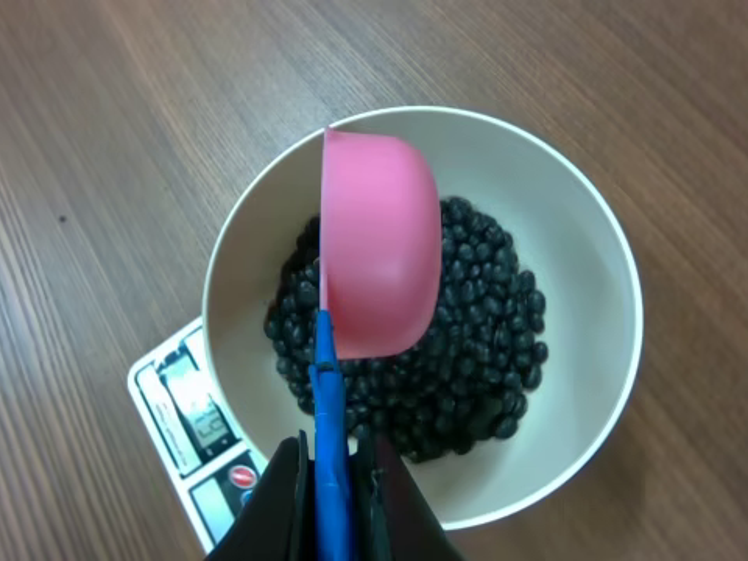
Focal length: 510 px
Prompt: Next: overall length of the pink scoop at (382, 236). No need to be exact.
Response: That's around 6 centimetres.

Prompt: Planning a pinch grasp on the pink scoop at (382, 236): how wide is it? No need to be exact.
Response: About 3 centimetres across.

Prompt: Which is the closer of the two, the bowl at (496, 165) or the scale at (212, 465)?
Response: The bowl, by the look of it.

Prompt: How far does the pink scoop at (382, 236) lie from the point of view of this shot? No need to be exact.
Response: Roughly 13 centimetres from the viewpoint.

